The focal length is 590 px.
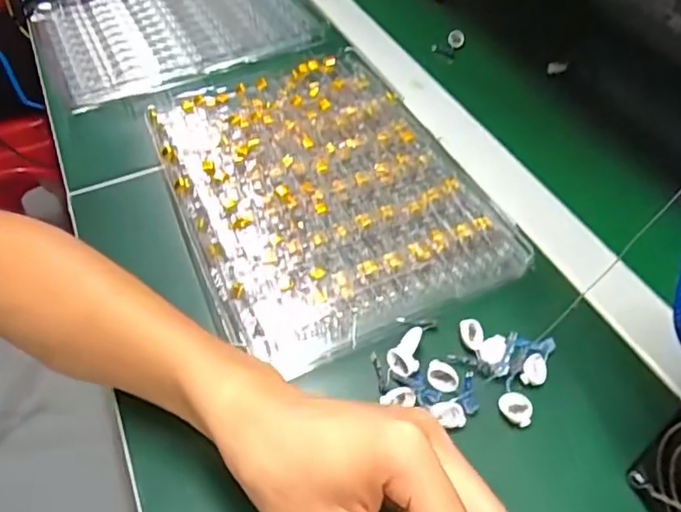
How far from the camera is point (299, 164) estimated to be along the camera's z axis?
1.454ft

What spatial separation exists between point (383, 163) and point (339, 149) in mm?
37

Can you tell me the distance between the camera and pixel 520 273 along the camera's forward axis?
393 mm

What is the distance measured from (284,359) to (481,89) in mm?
399

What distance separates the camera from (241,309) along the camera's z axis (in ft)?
1.192

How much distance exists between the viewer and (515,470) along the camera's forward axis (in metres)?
0.313

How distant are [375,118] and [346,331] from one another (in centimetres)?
19.2

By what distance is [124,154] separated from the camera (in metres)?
0.557

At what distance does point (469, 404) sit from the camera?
334mm

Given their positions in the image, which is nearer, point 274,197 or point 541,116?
point 274,197

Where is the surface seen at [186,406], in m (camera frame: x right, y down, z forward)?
(-0.073, 0.072, 0.279)

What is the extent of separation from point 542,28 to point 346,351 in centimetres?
37.1

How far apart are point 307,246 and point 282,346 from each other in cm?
7.0

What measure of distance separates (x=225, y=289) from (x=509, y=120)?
1.328ft

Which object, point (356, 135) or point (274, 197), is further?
point (356, 135)

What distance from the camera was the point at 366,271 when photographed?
0.372m

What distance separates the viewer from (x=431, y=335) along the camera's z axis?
0.367 m

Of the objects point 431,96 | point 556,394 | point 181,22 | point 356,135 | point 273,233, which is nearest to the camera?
point 556,394

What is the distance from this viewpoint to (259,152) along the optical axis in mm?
448

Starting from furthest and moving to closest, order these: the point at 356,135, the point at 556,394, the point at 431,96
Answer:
the point at 431,96 → the point at 356,135 → the point at 556,394

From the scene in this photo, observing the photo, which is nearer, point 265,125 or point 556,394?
point 556,394

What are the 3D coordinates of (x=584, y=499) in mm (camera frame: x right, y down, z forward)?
(127, 126, 305)

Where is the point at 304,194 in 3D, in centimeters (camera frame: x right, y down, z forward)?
(-2.6, -4.5, 42.8)
